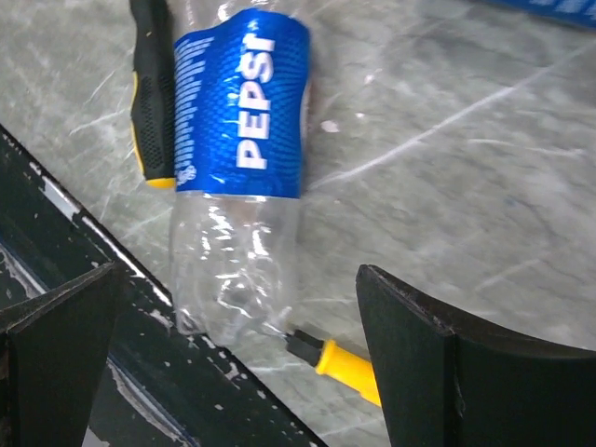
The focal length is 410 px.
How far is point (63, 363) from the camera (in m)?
0.104
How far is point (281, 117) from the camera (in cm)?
16.9
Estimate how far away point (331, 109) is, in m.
0.202
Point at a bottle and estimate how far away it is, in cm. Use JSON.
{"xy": [241, 60], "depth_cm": 16.4}
